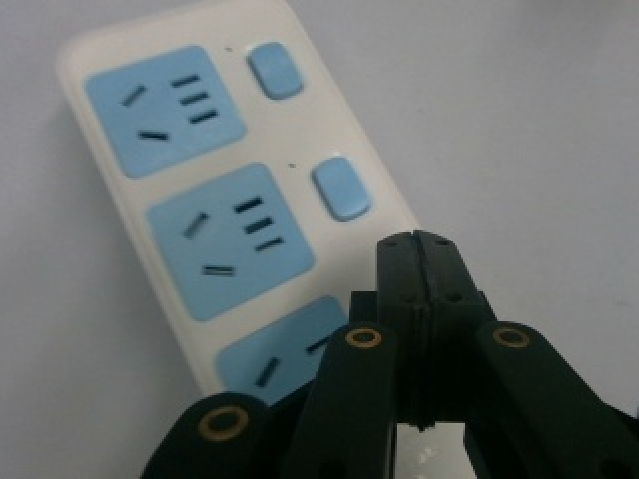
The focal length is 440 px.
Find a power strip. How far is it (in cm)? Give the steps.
Position in the image: (260, 202)
Edge pixels: (132, 241), (362, 132)
Size in pixels = sqrt((362 - 132)**2 + (241 - 132)**2) = 255 px
Actual size ~ 6.9 cm
Depth = focal length * actual size / size in pixels = 440 * 6.9 / 255 = 11.9 cm
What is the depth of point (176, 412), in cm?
12.7
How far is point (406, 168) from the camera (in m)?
0.163
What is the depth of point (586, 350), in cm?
15.5
